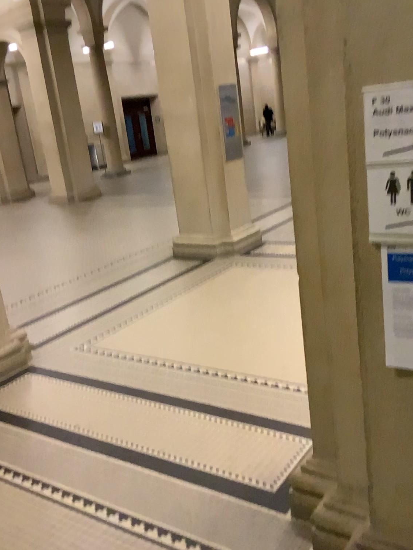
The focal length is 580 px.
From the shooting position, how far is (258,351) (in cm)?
420

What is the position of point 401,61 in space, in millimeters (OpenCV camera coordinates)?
(541, -594, 1619)

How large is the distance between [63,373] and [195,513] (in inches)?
73.7

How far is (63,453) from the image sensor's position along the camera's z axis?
3288 mm

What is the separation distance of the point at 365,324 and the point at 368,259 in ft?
0.77

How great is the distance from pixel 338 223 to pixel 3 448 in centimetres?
250

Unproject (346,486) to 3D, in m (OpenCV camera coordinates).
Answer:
(0.56, 0.84, 2.33)

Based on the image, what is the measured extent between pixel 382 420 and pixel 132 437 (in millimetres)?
1757

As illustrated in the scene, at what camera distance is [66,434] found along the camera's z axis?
11.1 feet

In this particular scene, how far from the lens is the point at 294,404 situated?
3.60 meters

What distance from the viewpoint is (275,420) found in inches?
130

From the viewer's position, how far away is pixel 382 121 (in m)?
1.70

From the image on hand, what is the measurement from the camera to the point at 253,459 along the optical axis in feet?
10.3

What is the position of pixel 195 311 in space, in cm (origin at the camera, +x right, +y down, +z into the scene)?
(-9, 30, 490)

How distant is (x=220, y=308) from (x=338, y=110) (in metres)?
3.15

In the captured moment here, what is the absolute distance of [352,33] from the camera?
68.8 inches

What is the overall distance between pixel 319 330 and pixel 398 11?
112 cm

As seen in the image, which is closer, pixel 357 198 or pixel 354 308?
pixel 357 198

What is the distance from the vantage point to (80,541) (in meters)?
2.59
